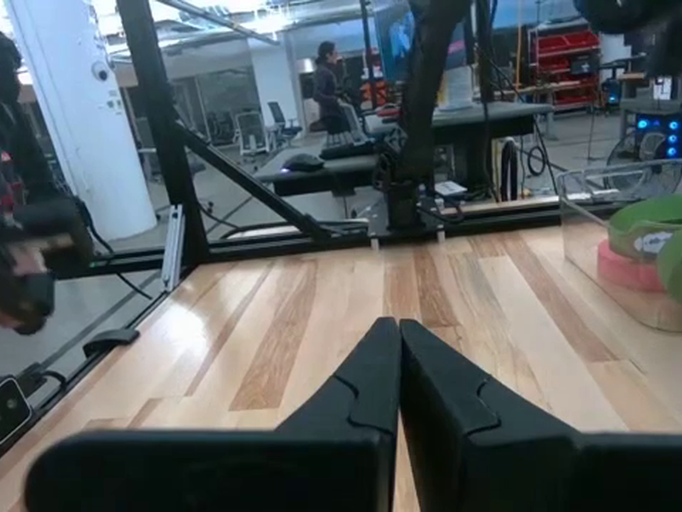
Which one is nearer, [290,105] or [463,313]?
[463,313]

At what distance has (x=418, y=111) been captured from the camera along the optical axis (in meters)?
0.649

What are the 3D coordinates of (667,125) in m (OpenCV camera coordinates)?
(3.079, -1.225, 4.233)

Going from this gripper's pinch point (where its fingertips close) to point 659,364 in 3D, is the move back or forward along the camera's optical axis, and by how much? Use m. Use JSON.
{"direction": "forward", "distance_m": 0.261}

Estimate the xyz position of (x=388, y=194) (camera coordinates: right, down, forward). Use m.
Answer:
(0.078, -0.099, 0.744)

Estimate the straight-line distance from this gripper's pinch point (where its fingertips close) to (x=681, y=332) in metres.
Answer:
0.422

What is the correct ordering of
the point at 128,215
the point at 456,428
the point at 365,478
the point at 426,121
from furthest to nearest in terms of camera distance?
the point at 128,215
the point at 426,121
the point at 456,428
the point at 365,478

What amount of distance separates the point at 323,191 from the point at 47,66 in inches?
131.87

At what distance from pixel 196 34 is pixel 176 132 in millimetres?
4123

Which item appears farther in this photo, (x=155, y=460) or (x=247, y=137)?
(x=247, y=137)

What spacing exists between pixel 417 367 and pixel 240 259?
747 mm

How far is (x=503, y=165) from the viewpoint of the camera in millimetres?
1477

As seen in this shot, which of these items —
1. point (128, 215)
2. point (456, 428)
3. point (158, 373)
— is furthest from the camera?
point (128, 215)

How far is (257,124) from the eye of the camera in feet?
14.926

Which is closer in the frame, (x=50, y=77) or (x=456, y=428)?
(x=456, y=428)

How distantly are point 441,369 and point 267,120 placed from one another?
15.552 ft

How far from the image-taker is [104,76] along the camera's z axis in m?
3.653

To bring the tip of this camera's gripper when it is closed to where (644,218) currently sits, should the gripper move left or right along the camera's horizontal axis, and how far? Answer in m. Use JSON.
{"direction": "right", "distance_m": 0.273}

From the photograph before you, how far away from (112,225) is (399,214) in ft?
12.416

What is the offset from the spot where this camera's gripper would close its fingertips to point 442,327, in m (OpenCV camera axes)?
(0.093, 0.057, 0.374)

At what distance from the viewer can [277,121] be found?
4.595 meters

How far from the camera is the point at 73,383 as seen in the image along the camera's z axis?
0.490 metres

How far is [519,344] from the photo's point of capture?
0.431 metres

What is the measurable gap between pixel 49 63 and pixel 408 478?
4184mm

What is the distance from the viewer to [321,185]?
47.47 inches

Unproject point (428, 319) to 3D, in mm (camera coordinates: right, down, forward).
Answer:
(96, 69, 504)

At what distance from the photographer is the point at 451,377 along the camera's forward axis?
0.074 metres
